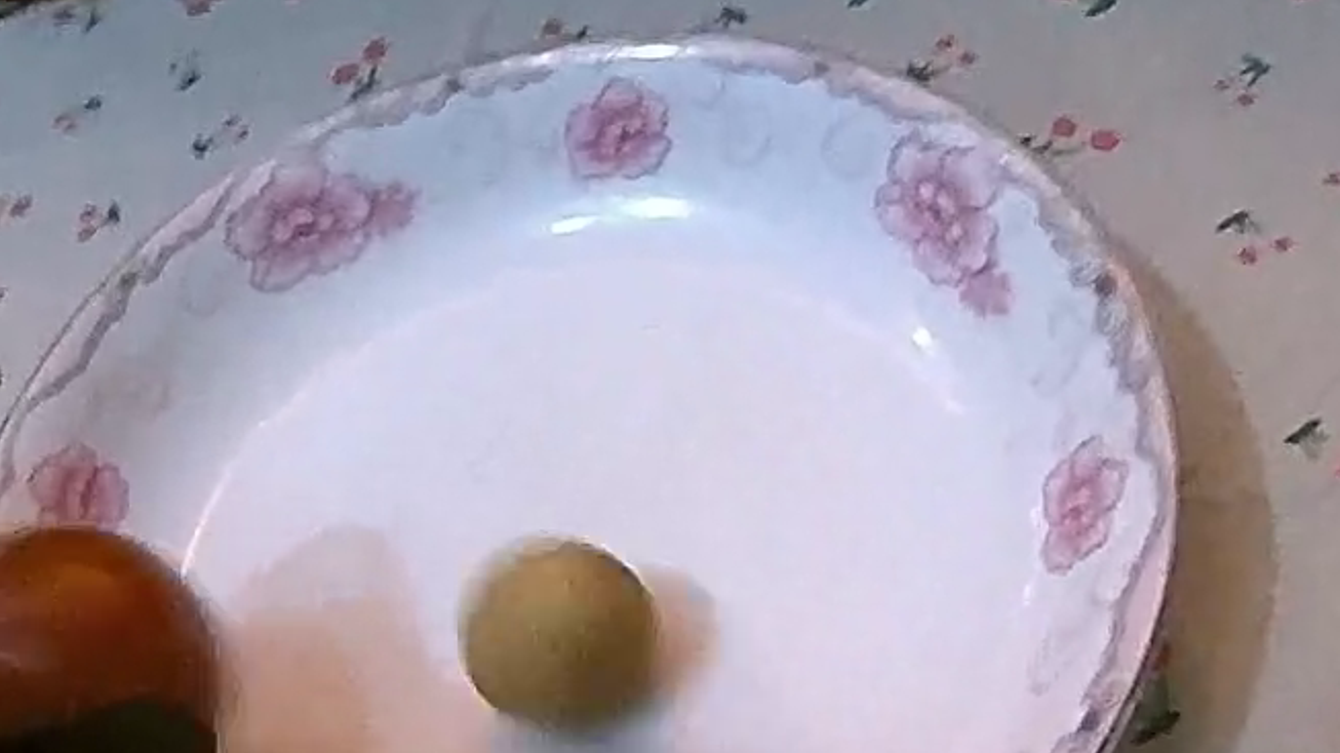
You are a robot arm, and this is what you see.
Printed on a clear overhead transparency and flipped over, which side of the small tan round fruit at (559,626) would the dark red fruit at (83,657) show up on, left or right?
right
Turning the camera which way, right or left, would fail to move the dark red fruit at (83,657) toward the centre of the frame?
right
